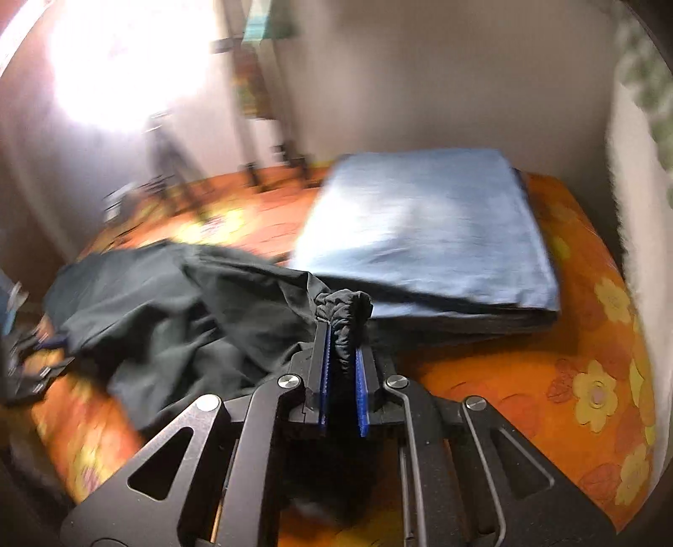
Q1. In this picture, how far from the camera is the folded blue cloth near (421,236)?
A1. 22.1 centimetres.

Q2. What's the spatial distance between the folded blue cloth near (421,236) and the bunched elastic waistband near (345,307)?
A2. Somewhere around 13.2 centimetres.

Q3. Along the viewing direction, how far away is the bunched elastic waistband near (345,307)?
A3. It's roughly 11.8 centimetres from the lens.

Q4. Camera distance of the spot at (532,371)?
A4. I'd say 14.8 centimetres.

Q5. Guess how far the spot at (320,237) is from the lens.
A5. The spot at (320,237) sits about 24.6 centimetres away.

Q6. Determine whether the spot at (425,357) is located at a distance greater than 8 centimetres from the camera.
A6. yes

